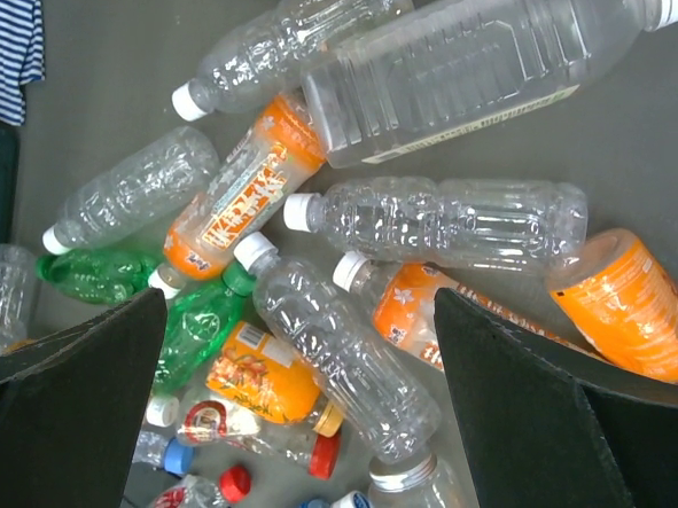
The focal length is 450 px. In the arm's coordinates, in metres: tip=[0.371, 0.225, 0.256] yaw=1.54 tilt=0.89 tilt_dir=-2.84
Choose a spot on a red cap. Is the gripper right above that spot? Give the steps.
Red cap: at (327, 447)
Going straight down, the gripper lands at: (401, 254)
Offset right in the image ≈ -0.064 m
Offset up in the image ≈ -0.171 m
Image right, in the arm's axes = (cos(yaw), sin(yaw)) = (cos(1.54), sin(1.54)) = (0.031, 1.000)
Image up, in the arm's axes = (-sin(yaw), cos(yaw)) = (-1.000, 0.031)
Move = offset right × image right + offset up × image up = -0.064 × (0.031, 1.000) + (-0.171) × (-1.000, 0.031) = (0.169, -0.069) m
Goal = tip + move = (0.371, 0.225) + (0.169, -0.069) = (0.540, 0.156) m
Distance to move = √(0.169² + (-0.069)²) = 0.183 m
Lined up (within 0.02 m)? 0.183 ≥ 0.02, so no
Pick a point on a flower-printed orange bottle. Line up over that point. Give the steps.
Flower-printed orange bottle: at (279, 153)
Going straight down, the gripper lands at: (401, 254)
Offset right in the image ≈ -0.088 m
Offset up in the image ≈ 0.074 m
Image right, in the arm's axes = (cos(yaw), sin(yaw)) = (cos(1.54), sin(1.54)) = (0.031, 1.000)
Image up, in the arm's axes = (-sin(yaw), cos(yaw)) = (-1.000, 0.031)
Move = offset right × image right + offset up × image up = -0.088 × (0.031, 1.000) + 0.074 × (-1.000, 0.031) = (-0.077, -0.086) m
Goal = tip + move = (0.371, 0.225) + (-0.077, -0.086) = (0.294, 0.139) m
Distance to move = √((-0.077)² + (-0.086)²) = 0.115 m
Lined up already (within 0.02 m)? 0.115 ≥ 0.02, so no
